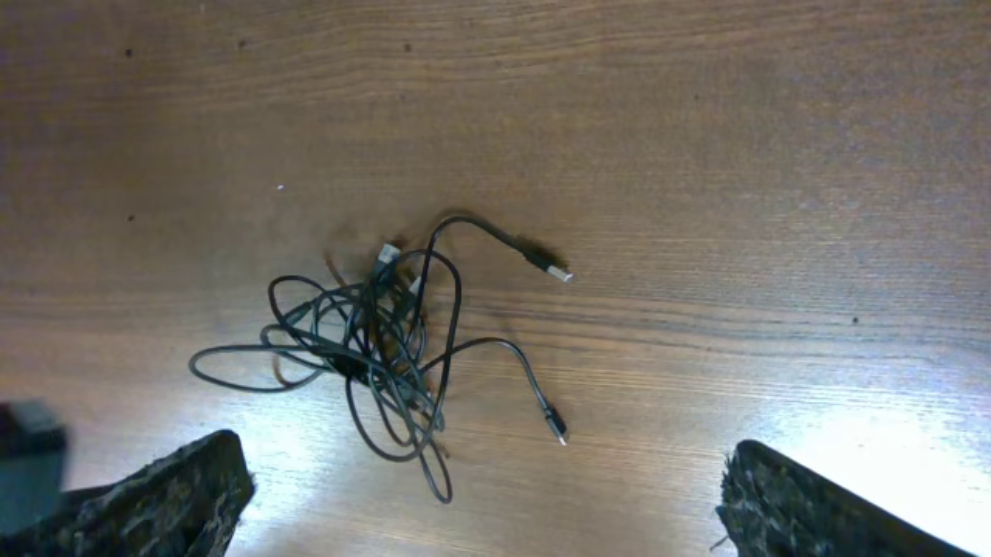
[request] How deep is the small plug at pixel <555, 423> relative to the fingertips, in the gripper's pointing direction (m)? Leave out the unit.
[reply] 0.197
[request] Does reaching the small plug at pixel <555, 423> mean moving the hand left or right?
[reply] right
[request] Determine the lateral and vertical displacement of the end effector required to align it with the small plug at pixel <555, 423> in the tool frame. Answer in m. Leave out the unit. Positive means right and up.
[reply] 0.042, -0.160
